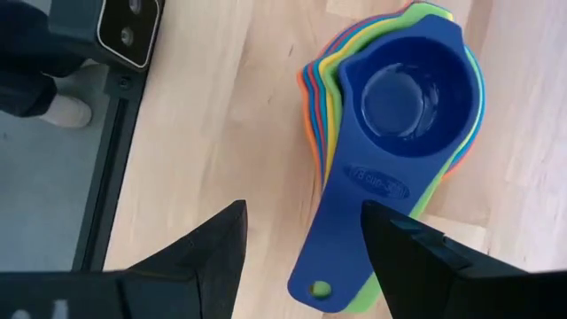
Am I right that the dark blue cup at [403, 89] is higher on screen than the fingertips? yes
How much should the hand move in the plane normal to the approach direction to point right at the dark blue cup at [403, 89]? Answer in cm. 4.3cm to the right and 4.1cm up
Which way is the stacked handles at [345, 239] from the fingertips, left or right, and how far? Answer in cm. 1.6cm to the right
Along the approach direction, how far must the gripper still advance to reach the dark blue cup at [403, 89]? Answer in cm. 3.4cm
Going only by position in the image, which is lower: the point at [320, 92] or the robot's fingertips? the robot's fingertips
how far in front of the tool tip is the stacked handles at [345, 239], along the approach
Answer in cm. 0.6cm
